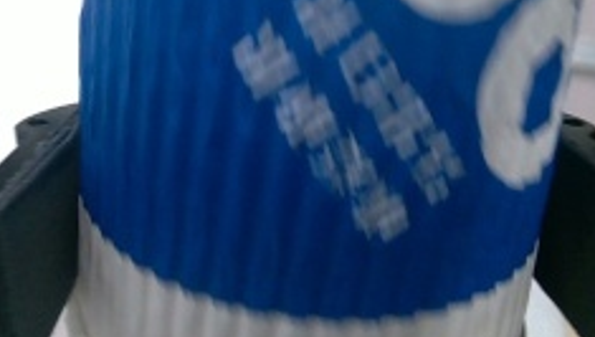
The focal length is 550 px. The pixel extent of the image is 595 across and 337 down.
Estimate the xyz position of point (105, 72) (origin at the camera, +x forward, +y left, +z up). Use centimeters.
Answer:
(6.2, 2.3, 1.1)

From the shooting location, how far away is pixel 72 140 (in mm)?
80

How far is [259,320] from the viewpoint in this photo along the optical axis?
63mm

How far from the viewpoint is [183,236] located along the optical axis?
0.062 metres

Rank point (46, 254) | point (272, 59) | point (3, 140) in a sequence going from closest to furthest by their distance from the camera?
1. point (272, 59)
2. point (46, 254)
3. point (3, 140)

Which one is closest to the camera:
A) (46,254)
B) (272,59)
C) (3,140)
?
(272,59)

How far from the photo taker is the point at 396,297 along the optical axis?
2.49 inches

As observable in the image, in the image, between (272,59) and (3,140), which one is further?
(3,140)

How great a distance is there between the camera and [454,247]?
0.207 ft

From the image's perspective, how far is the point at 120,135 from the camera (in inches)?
2.46

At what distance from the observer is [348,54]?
0.052m

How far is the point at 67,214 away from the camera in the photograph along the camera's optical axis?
7.9 cm

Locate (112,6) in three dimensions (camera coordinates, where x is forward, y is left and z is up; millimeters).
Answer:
(58, 21, 18)

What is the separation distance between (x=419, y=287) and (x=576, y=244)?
0.034 metres

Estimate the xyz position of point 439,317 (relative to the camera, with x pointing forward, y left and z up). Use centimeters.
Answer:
(6.6, -1.6, -1.7)

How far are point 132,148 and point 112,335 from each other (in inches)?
1.13

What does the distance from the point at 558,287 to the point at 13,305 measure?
0.079 meters

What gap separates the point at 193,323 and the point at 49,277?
2.6 centimetres

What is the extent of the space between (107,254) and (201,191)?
2.1 centimetres

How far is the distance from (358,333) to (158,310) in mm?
24

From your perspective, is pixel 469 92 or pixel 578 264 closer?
pixel 469 92

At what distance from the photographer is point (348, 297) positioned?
2.45 inches

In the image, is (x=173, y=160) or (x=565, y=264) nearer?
(x=173, y=160)
